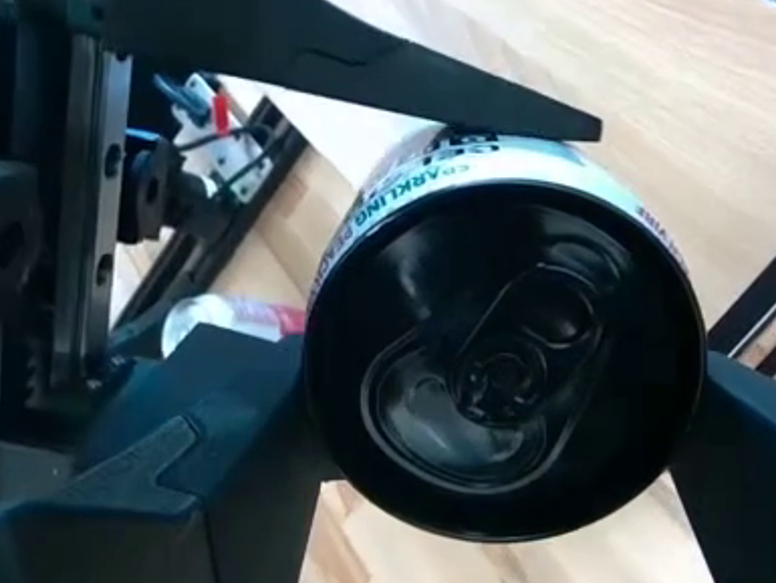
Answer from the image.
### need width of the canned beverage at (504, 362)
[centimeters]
5.6 centimeters

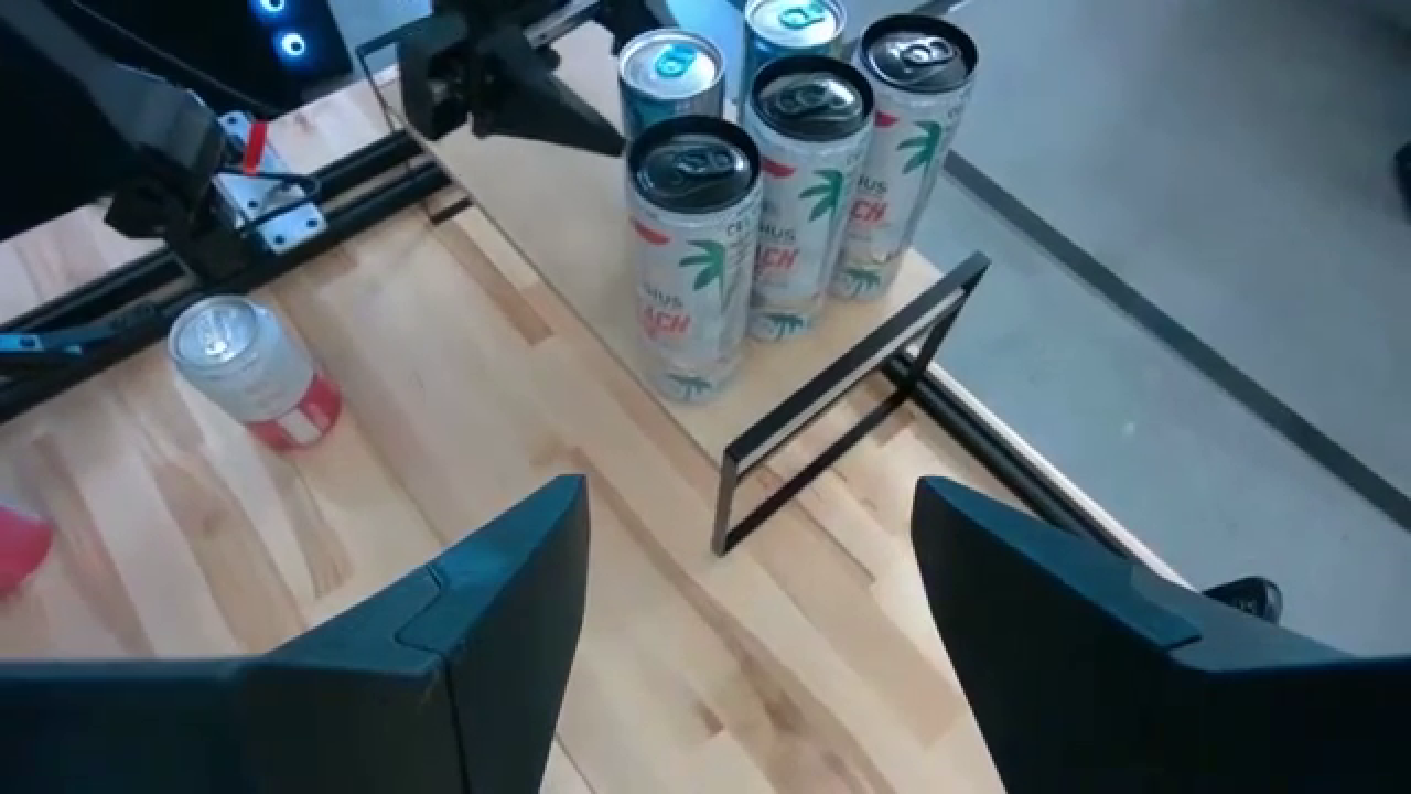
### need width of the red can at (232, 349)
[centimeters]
6.4 centimeters

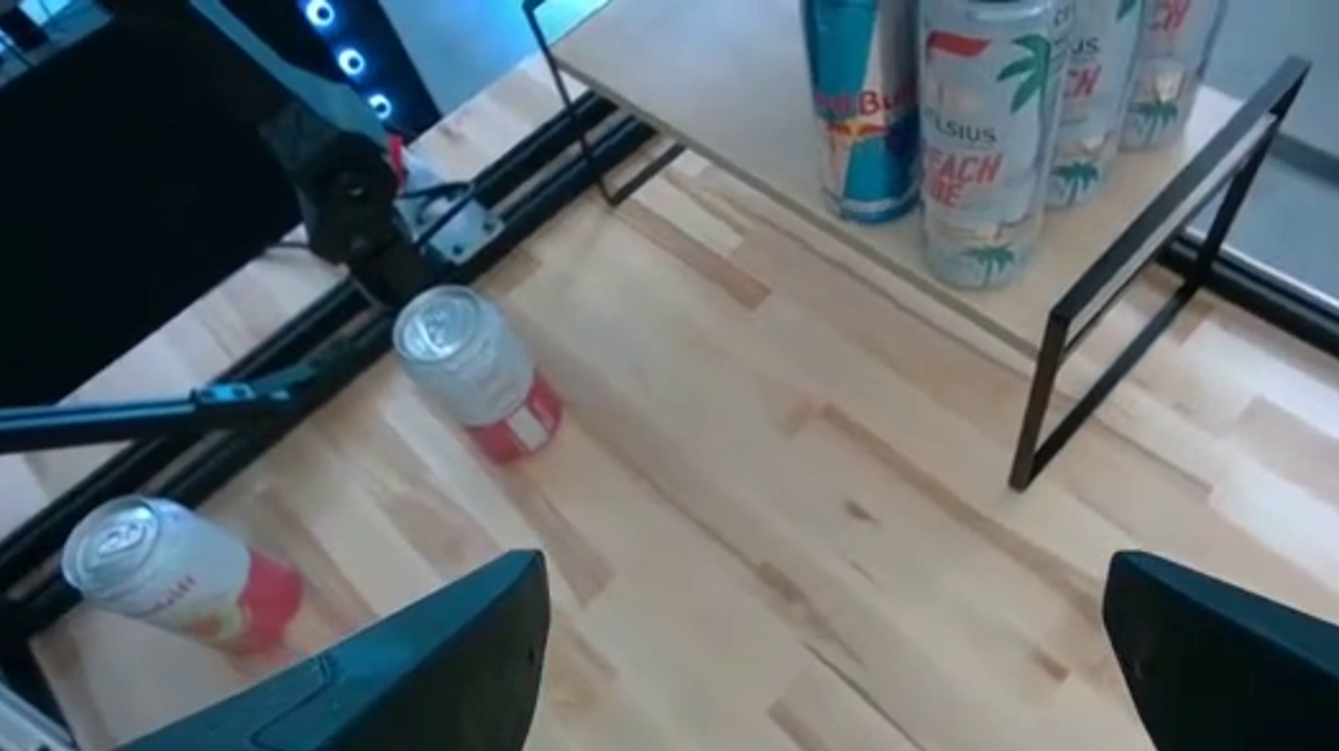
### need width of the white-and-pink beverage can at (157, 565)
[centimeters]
6.2 centimeters

